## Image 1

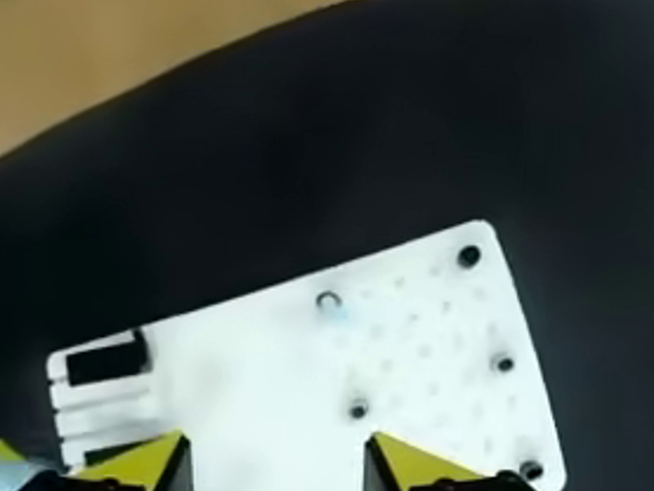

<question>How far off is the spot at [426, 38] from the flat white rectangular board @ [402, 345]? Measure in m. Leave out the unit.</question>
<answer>0.203</answer>
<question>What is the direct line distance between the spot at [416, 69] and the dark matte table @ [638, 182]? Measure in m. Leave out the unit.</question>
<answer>0.160</answer>
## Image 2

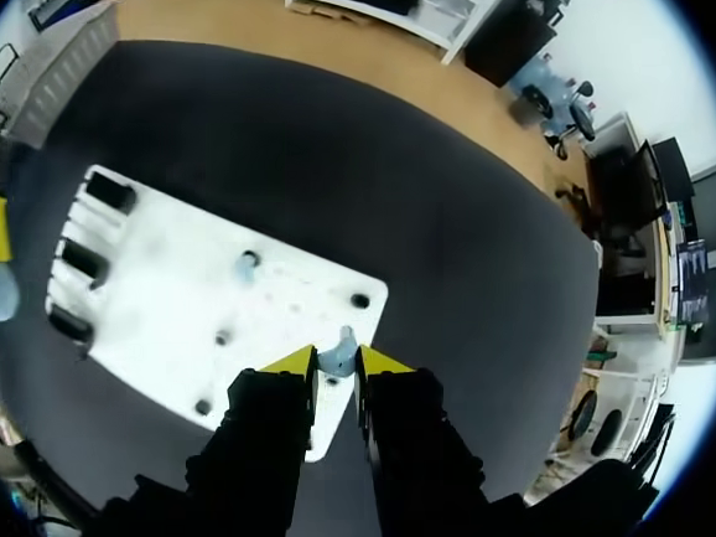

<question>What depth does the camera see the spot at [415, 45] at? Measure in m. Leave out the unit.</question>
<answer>1.195</answer>
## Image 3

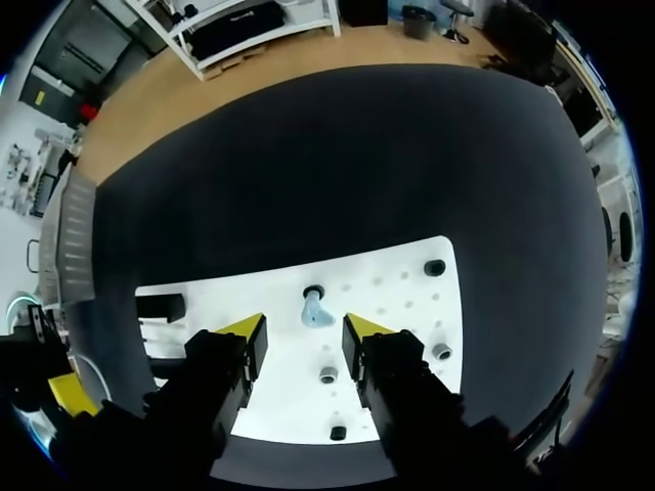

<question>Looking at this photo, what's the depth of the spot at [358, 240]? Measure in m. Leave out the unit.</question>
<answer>0.146</answer>
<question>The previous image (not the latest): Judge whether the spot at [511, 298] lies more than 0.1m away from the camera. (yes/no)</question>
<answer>Yes.</answer>
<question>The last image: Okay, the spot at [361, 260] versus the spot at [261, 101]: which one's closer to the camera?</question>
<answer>spot at [361, 260]</answer>
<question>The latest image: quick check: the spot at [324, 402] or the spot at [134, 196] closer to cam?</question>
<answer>spot at [324, 402]</answer>
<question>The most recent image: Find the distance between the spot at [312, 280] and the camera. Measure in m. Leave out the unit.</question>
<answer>0.144</answer>
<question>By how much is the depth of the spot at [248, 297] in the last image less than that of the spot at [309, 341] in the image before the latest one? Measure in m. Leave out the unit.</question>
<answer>0.029</answer>
